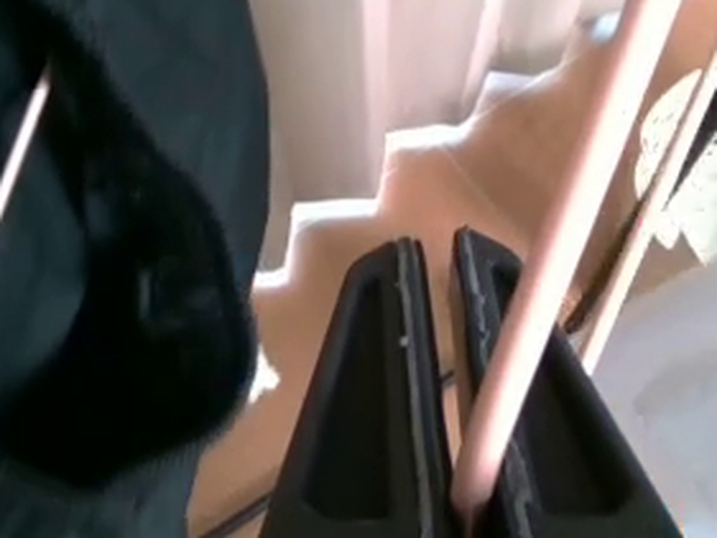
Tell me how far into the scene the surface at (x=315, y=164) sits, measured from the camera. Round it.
120 centimeters

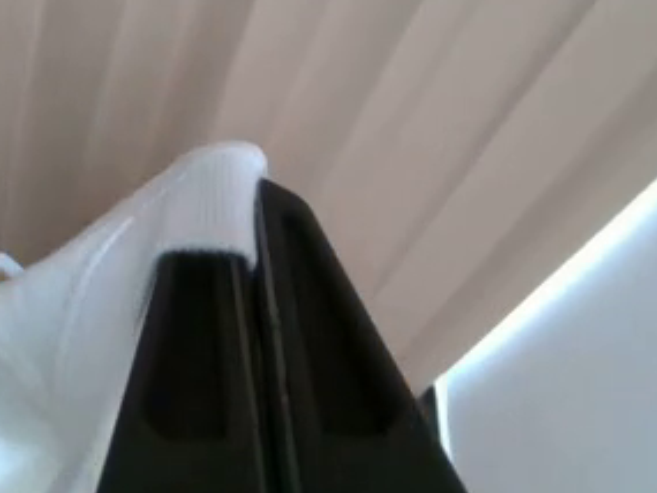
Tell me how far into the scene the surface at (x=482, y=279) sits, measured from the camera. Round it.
126 centimeters

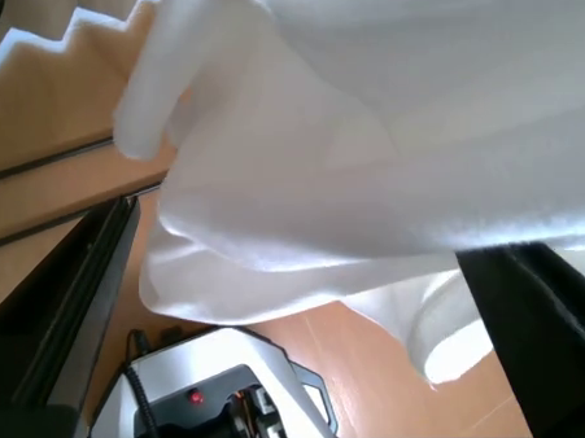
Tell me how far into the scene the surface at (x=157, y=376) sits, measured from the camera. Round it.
85 centimeters

